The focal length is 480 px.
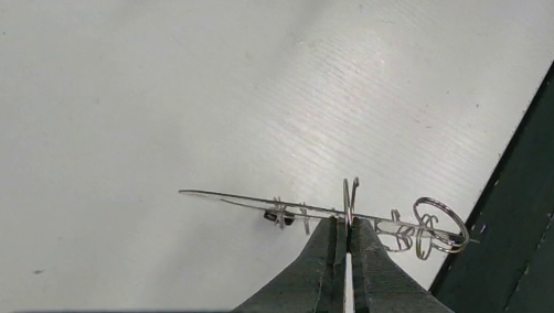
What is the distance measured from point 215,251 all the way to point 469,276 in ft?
0.70

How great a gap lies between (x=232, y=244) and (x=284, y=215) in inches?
1.82

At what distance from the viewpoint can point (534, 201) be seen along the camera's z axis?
391 millimetres

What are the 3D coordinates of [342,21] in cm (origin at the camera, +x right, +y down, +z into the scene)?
(5.6, -11.3, 40.2)

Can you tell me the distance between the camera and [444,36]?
0.40 meters

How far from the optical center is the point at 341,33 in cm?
40.1

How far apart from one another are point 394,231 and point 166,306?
18.8cm

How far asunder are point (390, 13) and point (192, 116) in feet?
0.61

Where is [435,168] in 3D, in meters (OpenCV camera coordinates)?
(0.134, 0.010, 0.392)

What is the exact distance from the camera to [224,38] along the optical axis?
401mm

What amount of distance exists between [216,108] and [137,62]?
7.1cm

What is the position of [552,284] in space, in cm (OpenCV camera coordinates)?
(24.1, 11.3, 38.5)

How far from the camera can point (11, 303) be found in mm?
386

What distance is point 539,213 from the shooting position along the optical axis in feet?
1.28

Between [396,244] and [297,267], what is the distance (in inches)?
12.02

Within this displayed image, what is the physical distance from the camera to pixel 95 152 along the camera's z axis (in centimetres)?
39.4

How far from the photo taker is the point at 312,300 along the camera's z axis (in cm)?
8.2

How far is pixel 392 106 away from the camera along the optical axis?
0.40 metres
